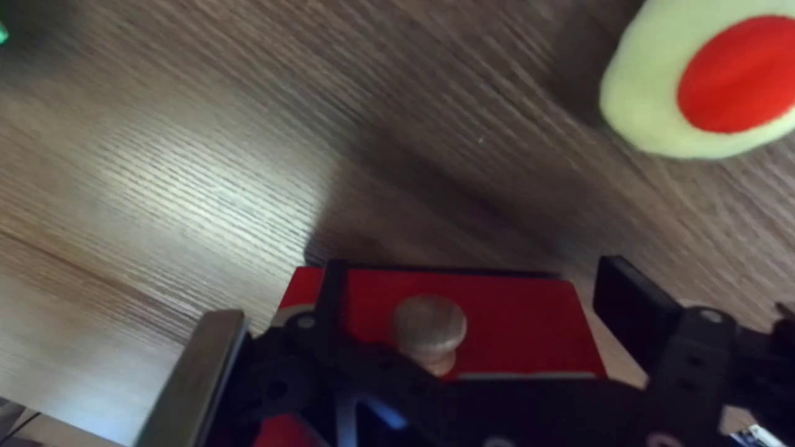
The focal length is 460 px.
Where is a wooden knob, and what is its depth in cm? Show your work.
Pixel: (430, 326)
Edge pixels: (392, 318), (460, 344)
Span in the image = √((460 − 392)² + (344 − 318)²) = 73 px
Actual span ≈ 2.3 cm
Depth = focal length × actual span / span in the image = 460 × 2.3 / 73 = 14.5 cm
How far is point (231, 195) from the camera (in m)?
0.185
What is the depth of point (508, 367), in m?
0.142
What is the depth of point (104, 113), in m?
0.169
